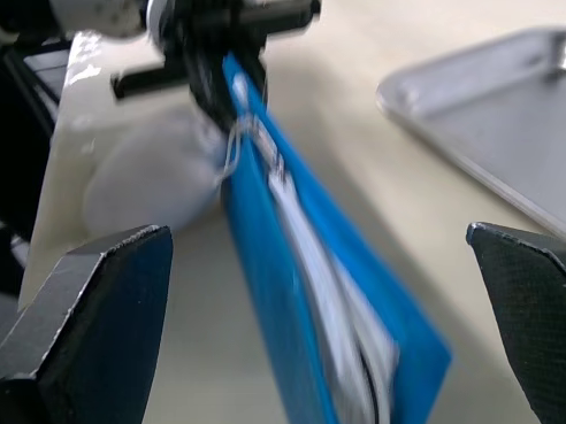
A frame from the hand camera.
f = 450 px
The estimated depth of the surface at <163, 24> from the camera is 23 centimeters.
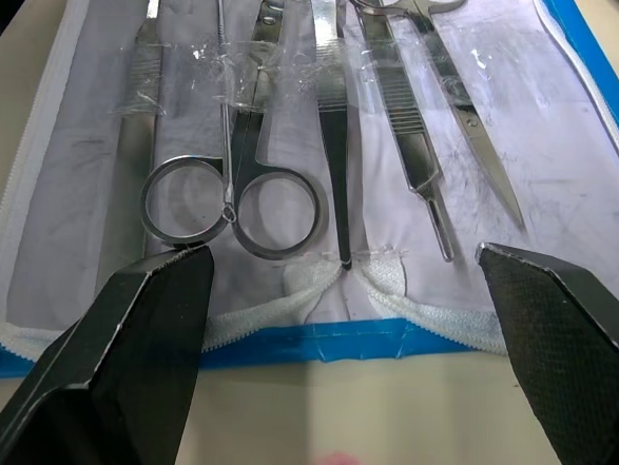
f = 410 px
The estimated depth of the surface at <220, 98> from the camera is 13 centimeters.
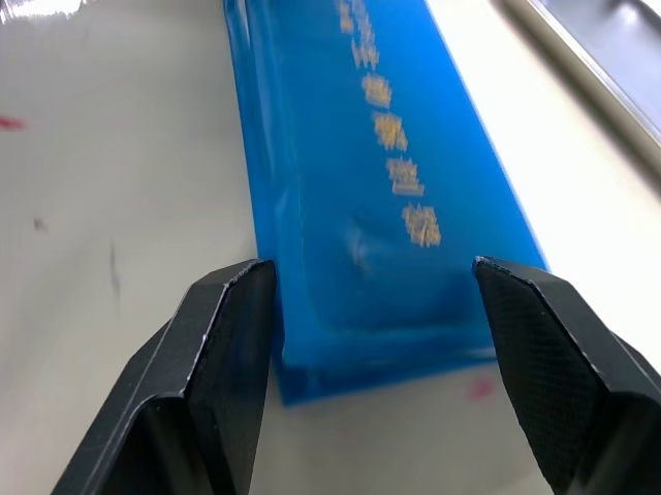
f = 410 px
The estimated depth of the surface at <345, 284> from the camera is 9 centimeters.
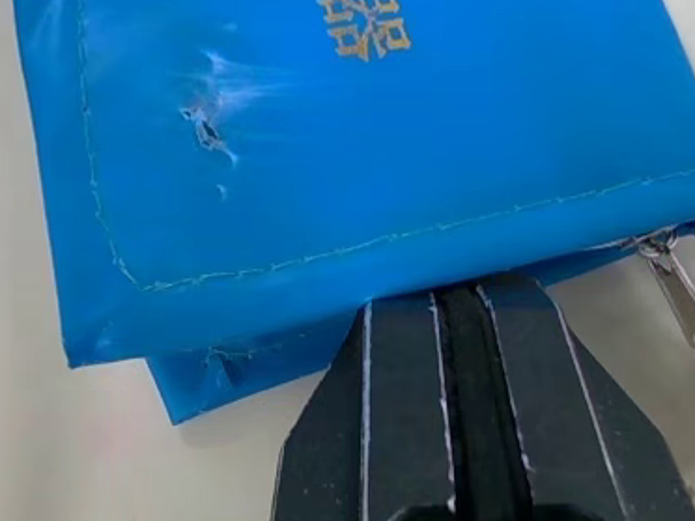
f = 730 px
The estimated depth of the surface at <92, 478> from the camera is 10 centimeters.
